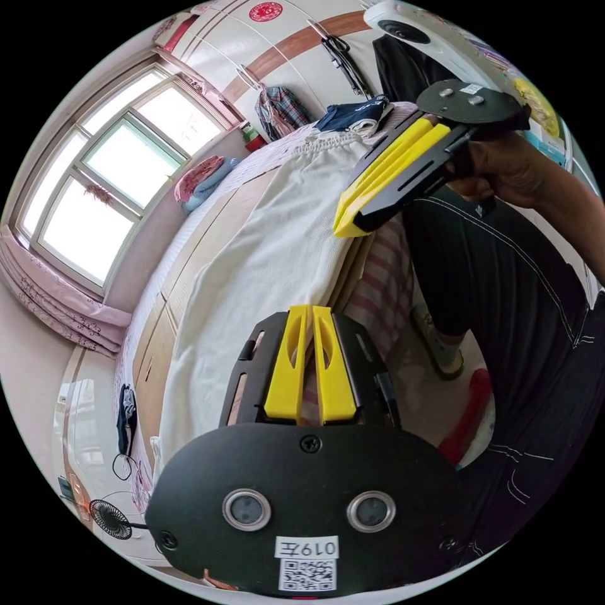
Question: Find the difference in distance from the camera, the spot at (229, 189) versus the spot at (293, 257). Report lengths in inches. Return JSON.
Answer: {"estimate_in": 36.6}

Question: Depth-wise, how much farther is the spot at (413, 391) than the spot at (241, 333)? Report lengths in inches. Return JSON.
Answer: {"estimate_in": 18.6}

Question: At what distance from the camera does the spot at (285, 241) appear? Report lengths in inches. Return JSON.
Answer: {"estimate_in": 16.8}

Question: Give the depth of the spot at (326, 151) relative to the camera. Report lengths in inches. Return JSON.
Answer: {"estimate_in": 17.9}

